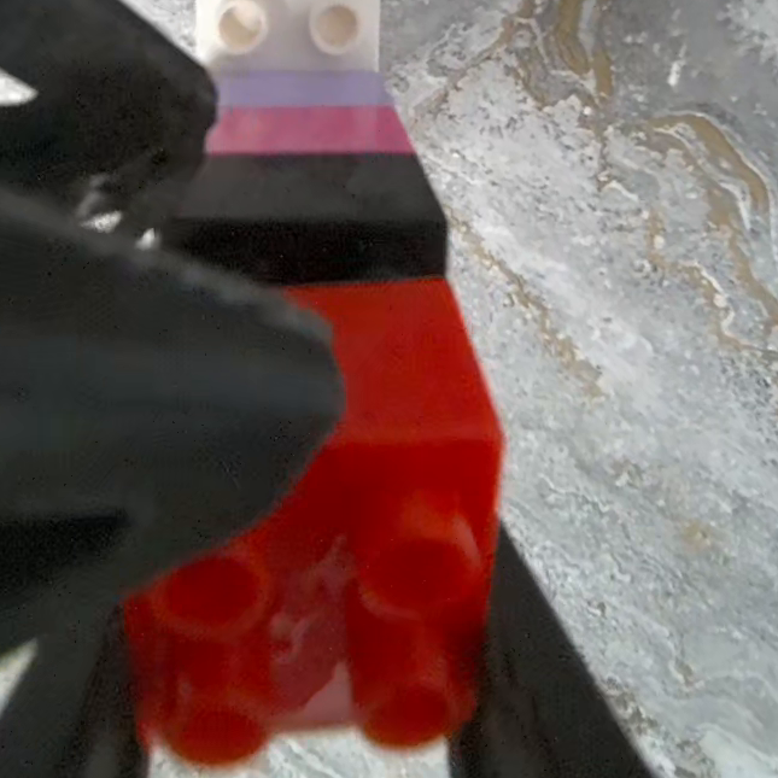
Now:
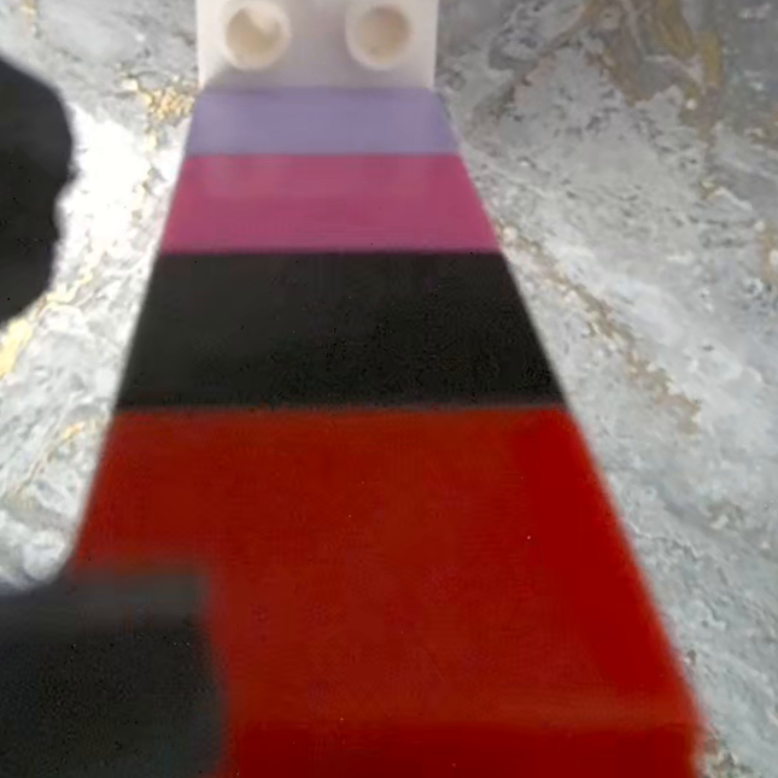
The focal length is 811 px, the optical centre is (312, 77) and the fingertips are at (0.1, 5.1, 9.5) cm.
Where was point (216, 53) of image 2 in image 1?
[211, 43]
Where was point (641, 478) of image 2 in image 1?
[554, 436]
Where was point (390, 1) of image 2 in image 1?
[342, 2]
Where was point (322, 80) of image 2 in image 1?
[293, 64]
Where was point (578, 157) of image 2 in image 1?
[499, 151]
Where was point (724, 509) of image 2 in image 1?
[625, 467]
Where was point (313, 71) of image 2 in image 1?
[285, 57]
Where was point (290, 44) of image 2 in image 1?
[267, 35]
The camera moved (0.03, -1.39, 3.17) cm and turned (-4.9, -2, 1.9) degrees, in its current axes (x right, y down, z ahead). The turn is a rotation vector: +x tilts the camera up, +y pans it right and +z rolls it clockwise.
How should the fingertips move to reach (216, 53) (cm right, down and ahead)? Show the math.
Same point in image 1: (211, 43)
Lens distortion: small
Corrected for the turn = (211, 43) rotated by (4.9, 2, -1.9) degrees = (237, -24)
Disparity in y = -24 - 53 = -77 px
Pixels from centre = -24 - 77 = -101 px
Depth = (focal length × move down - pixels from centre × move ahead) / disparity = (811 × (-1.39) - (-101) × 3.17) / (-77) = (-1127.29 - (-320.17)) / (-77) = -807.12 / (-77) = 10.5 cm
Right of the camera = (x - centre x) × depth / focal length = (216 - 312) × 10.5 / 811 = -1.2 cm
Down from the camera = (y - centre y) × depth / focal length = (53 - 77) × 10.5 / 811 = -0.3 cm
Offset = (right, down, depth) - fingertips = (-1.2, -0.3, 10.5) - (0.1, 5.1, 9.5) = (-1.3, -5.4, 1.0) cm
Between the fingers? no
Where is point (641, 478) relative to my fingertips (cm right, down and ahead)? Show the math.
Same point in image 1: (554, 436)
Lens distortion: small
Corrected for the turn = (554, 436) rotated by (4.9, 2, -1.9) degrees = (587, 351)
Disparity in y = 351 - 478 = -127 px
Pixels from centre = 351 - 77 = 274 px
Depth = (focal length × move down - pixels from centre × move ahead) / disparity = (811 × (-1.39) - 274 × 3.17) / (-127) = (-1127.29 - 868.58) / (-127) = -1995.87 / (-127) = 15.7 cm
Right of the camera ≈ 6.4 cm
Down from the camera ≈ 7.3 cm
Offset = (right, down, depth) - fingertips = (6.4, 7.3, 15.7) - (0.1, 5.1, 9.5) = (6.3, 2.2, 6.2) cm
Between the fingers? no
